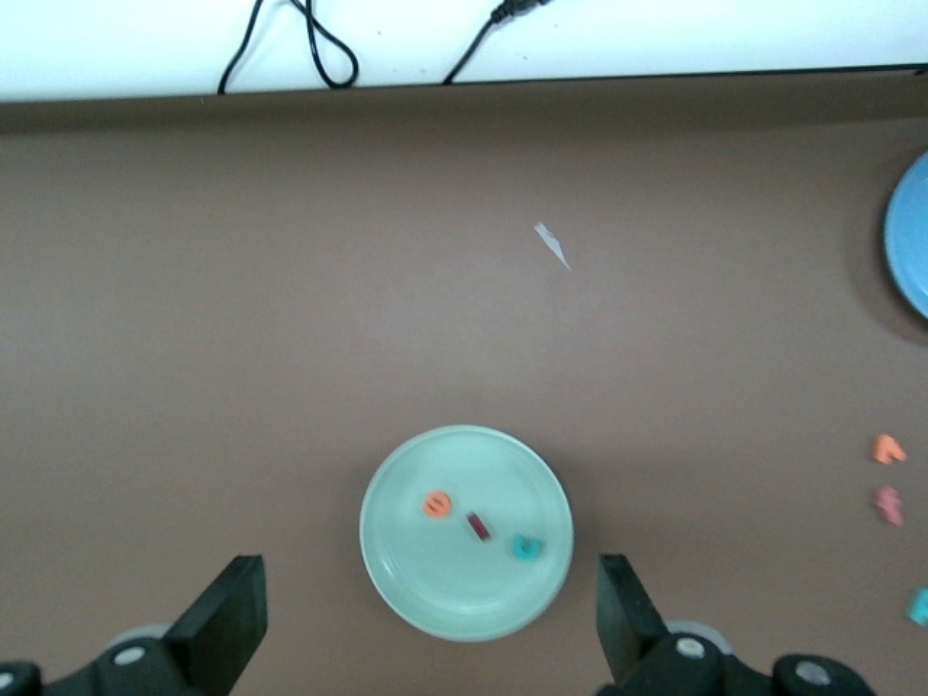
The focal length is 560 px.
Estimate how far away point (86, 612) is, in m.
0.56
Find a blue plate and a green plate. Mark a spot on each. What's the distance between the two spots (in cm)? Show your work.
Blue plate: pixel (906, 216), depth ≈ 51.5 cm
Green plate: pixel (461, 586), depth ≈ 53.7 cm
Difference in the image plane ≈ 54.0 cm
Depth difference = 53.7 − 51.5 = 2.2 cm
Straight-line distance = √(difference in the image plane² + depth difference²) = √(54.0² + 2.2²) = 54.0 cm
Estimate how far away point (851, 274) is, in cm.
53.1
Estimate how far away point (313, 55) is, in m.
0.54
